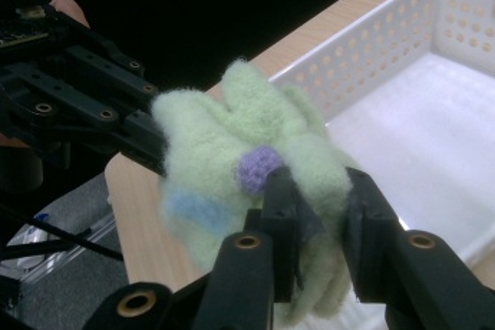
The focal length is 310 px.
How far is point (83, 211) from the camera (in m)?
1.400
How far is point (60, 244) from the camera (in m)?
1.273
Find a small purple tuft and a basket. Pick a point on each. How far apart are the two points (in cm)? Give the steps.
Small purple tuft: pixel (260, 161), depth ≈ 9.0 cm
Basket: pixel (448, 88), depth ≈ 30.6 cm
Offset across the image ≈ 18.5 cm
Depth offset = 30.6 - 9.0 = 21.6 cm
Total distance = √(offset across the image² + depth offset²) = √(18.5² + 21.6²) = 28.4 cm
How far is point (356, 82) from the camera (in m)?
0.325
